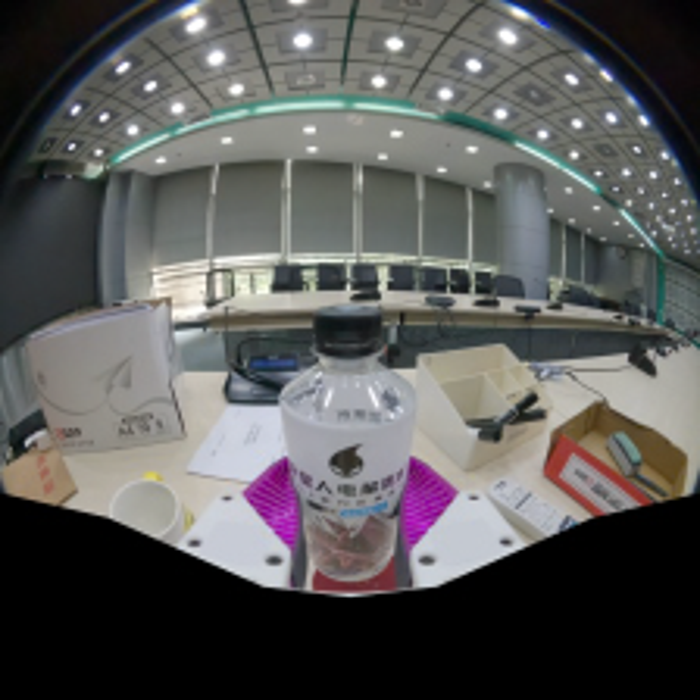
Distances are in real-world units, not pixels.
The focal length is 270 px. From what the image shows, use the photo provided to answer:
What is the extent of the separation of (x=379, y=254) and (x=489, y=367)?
508.9 cm

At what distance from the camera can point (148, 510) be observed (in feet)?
0.57

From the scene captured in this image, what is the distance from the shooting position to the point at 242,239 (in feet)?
14.27

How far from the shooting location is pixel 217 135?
2562mm

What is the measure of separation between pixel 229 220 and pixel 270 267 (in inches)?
47.40

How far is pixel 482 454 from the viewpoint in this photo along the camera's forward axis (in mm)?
327

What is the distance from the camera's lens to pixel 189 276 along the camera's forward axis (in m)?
4.21

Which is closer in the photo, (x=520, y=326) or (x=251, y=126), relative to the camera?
(x=520, y=326)

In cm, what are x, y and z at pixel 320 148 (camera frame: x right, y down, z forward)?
(-52.8, -336.6, 365.2)

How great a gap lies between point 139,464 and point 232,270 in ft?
15.25

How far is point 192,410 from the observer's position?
46.3 centimetres

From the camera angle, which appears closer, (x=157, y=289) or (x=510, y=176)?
(x=510, y=176)

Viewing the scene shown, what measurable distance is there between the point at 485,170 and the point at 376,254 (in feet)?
9.42

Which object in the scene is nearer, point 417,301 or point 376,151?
point 417,301

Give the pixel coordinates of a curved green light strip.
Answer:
(314, 107)

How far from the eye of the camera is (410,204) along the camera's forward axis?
5.05m

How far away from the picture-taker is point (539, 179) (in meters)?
3.00

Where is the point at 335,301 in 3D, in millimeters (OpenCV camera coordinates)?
(-111, -330, 1899)
